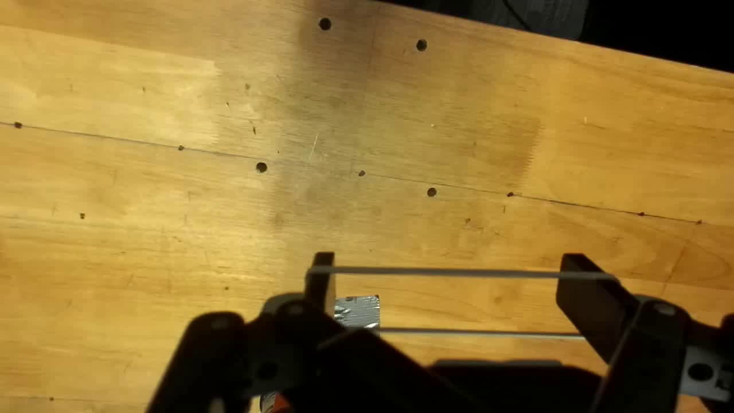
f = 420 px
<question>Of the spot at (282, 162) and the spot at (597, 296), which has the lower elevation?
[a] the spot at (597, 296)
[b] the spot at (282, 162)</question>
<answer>b</answer>
